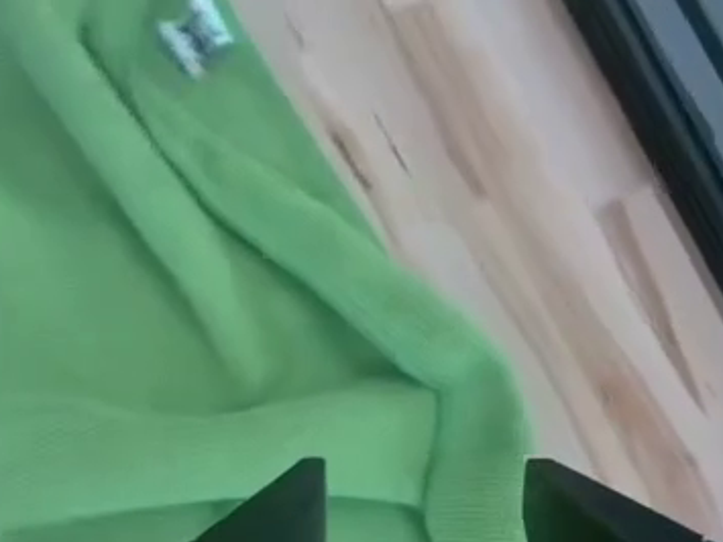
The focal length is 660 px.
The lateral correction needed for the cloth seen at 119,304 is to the left.
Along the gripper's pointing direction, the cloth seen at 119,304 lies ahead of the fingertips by 116 millimeters.
